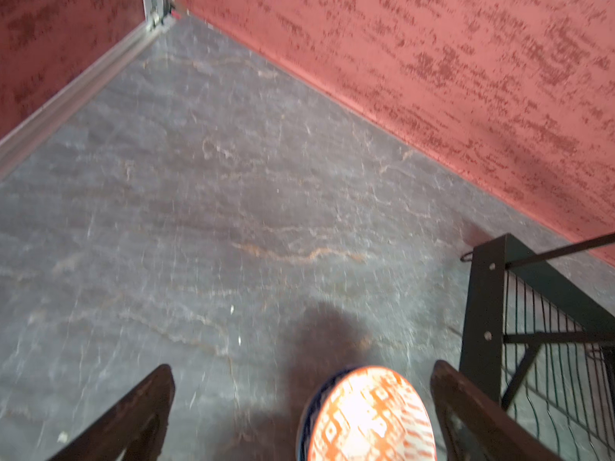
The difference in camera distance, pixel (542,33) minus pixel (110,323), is 11.6 centimeters.
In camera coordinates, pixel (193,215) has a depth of 28.6 centimeters.
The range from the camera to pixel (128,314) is 22.9 centimeters.
